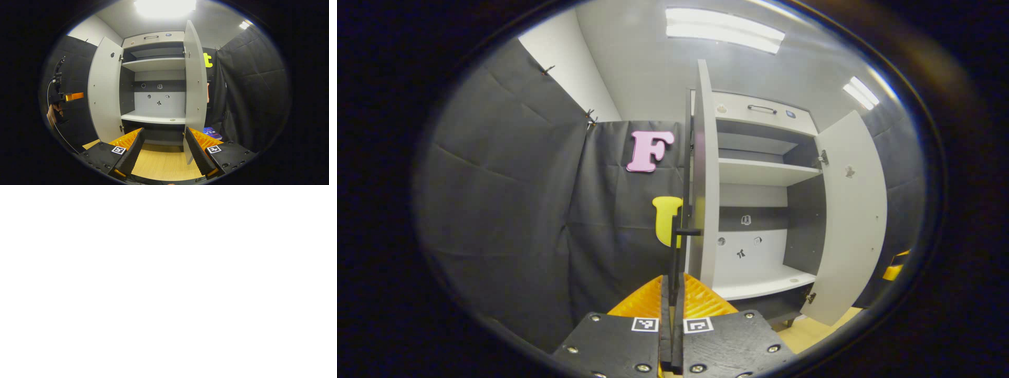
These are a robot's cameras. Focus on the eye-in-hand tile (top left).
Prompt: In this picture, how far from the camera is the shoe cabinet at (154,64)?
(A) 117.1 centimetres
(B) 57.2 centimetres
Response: B

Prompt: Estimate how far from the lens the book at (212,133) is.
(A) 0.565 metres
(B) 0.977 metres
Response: A

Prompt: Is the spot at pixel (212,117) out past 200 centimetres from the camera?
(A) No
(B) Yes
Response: A

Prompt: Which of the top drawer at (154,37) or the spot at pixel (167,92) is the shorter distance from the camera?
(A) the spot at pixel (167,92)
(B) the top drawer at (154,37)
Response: B

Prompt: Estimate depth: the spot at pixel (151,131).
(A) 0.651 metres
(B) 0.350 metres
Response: A

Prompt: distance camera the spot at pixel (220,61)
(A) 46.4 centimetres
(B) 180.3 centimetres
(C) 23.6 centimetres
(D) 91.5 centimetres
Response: D

